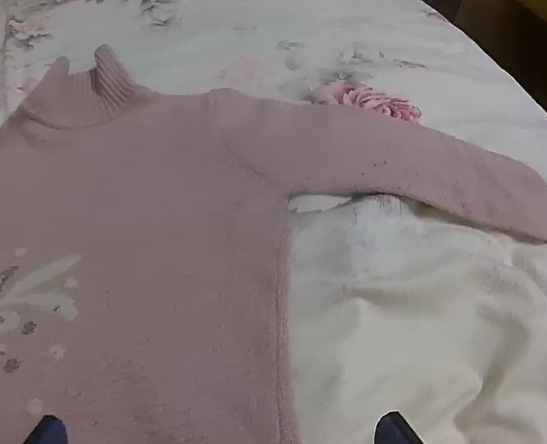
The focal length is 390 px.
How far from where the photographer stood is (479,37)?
1.532 meters

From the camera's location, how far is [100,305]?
0.254 meters

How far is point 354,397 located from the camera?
0.744 ft

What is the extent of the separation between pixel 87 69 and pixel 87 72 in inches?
0.64

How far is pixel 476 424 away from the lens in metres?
0.226

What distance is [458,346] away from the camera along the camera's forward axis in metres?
0.260

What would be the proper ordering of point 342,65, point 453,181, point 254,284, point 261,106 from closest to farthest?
point 254,284 < point 453,181 < point 261,106 < point 342,65

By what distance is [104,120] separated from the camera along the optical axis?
42.8 cm

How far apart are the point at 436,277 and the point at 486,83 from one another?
18.79 inches

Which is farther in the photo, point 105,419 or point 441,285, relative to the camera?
point 441,285

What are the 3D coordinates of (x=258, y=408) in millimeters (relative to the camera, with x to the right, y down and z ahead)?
(-7, 111, 212)

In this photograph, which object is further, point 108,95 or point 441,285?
point 108,95

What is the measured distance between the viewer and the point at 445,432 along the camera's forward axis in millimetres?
224

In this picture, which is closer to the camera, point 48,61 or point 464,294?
point 464,294

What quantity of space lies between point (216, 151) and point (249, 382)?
231 millimetres

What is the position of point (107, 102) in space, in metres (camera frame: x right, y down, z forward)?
(-0.207, -0.165, 0.451)

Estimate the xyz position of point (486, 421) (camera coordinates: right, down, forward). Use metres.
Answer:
(0.165, 0.134, 0.225)

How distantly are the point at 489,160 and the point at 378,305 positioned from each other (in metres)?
0.270

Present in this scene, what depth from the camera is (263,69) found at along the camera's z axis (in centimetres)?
49.9

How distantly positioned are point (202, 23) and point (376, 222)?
508 millimetres

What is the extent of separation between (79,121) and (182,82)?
141 millimetres

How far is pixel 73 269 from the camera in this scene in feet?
0.905

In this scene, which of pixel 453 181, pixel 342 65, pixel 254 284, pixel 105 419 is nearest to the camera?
pixel 105 419
